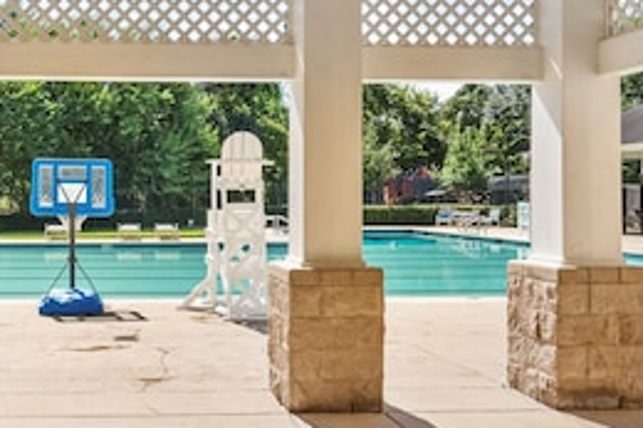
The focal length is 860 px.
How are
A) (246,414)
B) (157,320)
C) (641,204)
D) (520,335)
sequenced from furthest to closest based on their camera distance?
(641,204) > (157,320) > (520,335) > (246,414)

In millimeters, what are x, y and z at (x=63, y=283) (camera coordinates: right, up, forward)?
(-3973, -1082, 12820)

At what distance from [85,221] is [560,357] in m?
18.4

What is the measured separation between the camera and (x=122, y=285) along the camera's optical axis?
1298cm

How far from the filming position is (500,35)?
6.02m

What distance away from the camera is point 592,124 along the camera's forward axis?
5.98m

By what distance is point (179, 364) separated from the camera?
662 cm

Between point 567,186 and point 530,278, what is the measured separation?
65 centimetres

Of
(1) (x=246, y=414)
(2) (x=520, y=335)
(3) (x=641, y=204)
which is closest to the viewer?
(1) (x=246, y=414)

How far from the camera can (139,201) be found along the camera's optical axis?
24738 millimetres

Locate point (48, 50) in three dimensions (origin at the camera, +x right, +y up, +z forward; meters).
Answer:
(-1.71, 1.03, 5.16)

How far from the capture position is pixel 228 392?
583 cm

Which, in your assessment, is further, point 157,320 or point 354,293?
point 157,320

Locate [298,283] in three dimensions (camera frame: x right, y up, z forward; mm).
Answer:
(-164, -417, 5327)

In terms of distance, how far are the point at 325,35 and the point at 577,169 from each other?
6.05 feet

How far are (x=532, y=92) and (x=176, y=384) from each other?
10.3 ft

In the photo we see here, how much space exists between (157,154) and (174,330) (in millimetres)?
16878

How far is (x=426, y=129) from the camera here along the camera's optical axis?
35757mm

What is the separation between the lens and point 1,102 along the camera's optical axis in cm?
2297

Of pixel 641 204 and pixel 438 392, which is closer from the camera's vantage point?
pixel 438 392

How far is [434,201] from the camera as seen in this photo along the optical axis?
35490 millimetres

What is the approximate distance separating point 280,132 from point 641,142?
10.5 m

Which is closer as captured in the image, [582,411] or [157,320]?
[582,411]
